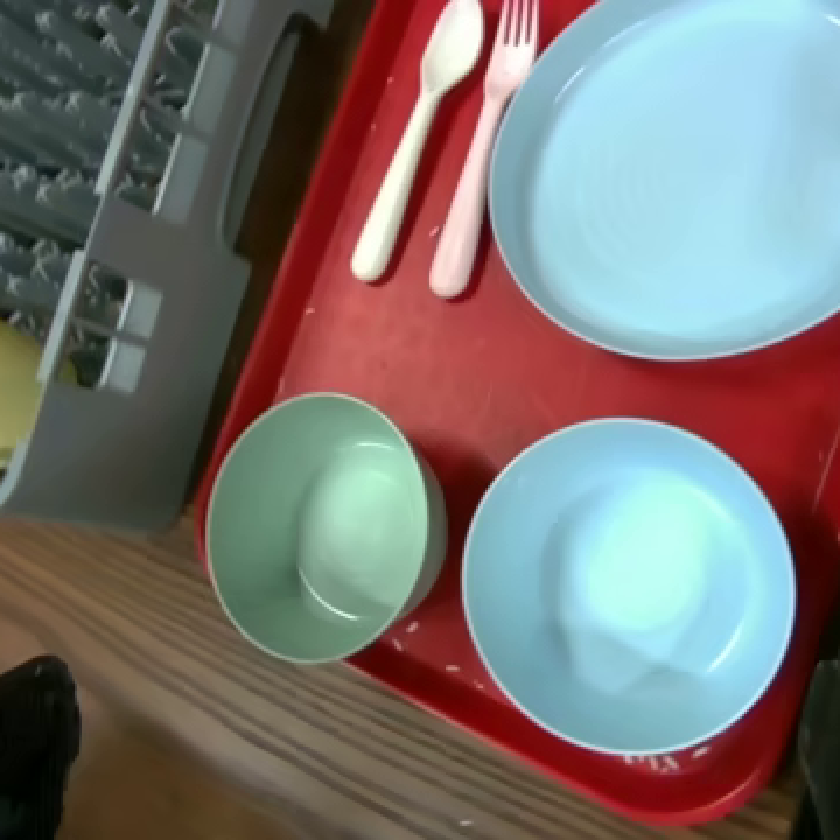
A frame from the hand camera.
Q: Would the round pale-blue dish at (722, 155) remain out ahead of the end effector after it moves 20 cm forward? Return a boolean.
A: true
Q: Robot, how far forward along the gripper's pointing direction is the white plastic fork from your fingertips?
A: 35.8 cm
Q: Which side of the fingers is the round pale-blue dish at (722, 155) on, and how far over?
A: 12.2 cm to the right
Q: vertical gripper-frame offset to the round pale-blue dish at (722, 155)?
A: 3.9 cm up
Q: Give the horizontal offset in the image from the fingertips to the white plastic fork.
A: 3.7 cm to the right
